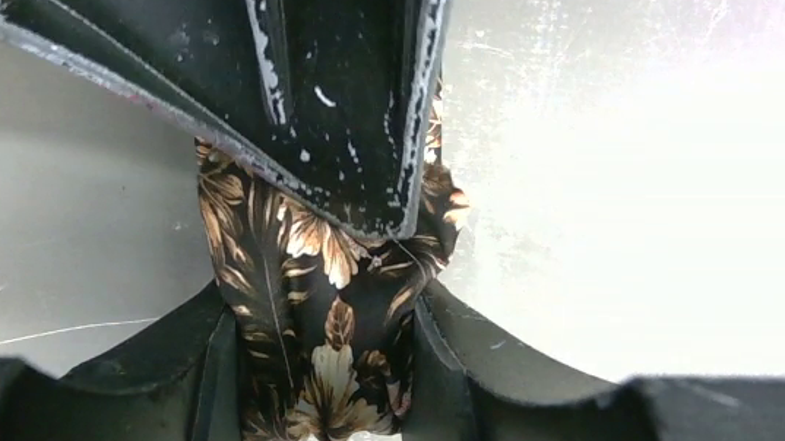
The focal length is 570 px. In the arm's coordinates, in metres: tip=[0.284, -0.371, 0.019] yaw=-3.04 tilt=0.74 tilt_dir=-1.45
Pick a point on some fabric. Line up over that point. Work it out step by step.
Fabric: at (319, 297)
Spot straight below the gripper: (328, 262)
Offset right in the picture ≈ 0.000 m
Offset up in the picture ≈ 0.006 m (measured in the arm's xy plane; from this camera angle, the point appears below the landing spot)
Picture right, in the arm's axes = (cos(yaw), sin(yaw)) = (cos(-3.04), sin(-3.04)) = (-0.995, -0.101)
Picture up, in the arm's axes = (-sin(yaw), cos(yaw)) = (0.101, -0.995)
Move = offset right × picture right + offset up × picture up = 0.000 × (-0.995, -0.101) + 0.006 × (0.101, -0.995) = (0.001, -0.006) m
Goal = tip + move = (0.284, -0.371) + (0.001, -0.006) = (0.285, -0.377) m
Length of the move = √(0.001² + (-0.006)²) = 0.006 m
Already lined up (within 0.02 m)? 0.006 < 0.02, so yes
